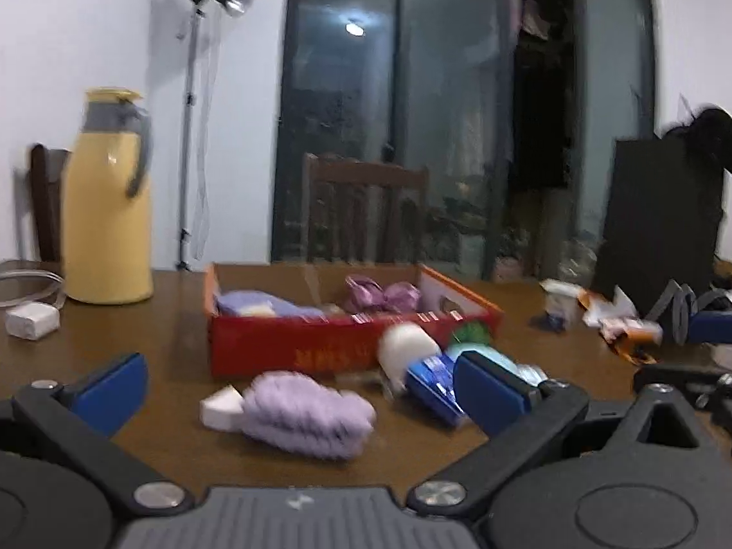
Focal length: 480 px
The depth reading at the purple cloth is 0.61 m.
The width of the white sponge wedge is 0.04 m.
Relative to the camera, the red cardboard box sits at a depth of 0.48 m.
